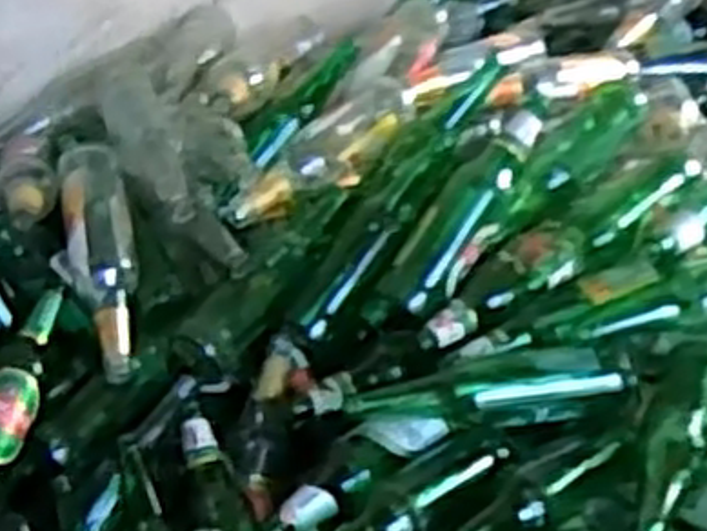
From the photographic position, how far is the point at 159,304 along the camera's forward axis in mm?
1253

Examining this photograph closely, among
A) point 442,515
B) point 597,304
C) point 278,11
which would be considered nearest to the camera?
point 442,515

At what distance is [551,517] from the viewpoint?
1.126 metres

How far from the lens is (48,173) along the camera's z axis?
4.114ft

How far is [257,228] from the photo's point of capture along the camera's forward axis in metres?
1.290

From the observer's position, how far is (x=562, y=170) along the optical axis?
134.5cm

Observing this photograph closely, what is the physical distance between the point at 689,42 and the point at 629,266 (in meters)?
0.587

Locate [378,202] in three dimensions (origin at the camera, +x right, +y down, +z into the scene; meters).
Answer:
(0.025, -0.065, 1.321)

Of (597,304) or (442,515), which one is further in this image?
(597,304)

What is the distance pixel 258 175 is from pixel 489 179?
9.17 inches

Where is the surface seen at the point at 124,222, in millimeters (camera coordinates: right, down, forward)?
(-234, -44, 1254)

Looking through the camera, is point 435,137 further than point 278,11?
No

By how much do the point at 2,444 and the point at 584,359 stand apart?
0.533m

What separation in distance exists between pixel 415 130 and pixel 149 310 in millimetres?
349

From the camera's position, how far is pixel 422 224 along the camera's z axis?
126.2 cm

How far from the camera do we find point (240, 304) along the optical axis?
125.9 centimetres

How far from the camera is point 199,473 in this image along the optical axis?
3.784 feet

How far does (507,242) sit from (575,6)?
0.579m

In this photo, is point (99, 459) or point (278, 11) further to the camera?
point (278, 11)

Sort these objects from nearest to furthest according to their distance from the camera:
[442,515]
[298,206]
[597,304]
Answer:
[442,515], [597,304], [298,206]

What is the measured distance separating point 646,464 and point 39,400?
55.1 cm

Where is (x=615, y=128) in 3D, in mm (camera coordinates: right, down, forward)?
(275, -146, 1396)

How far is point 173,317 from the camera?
1235mm
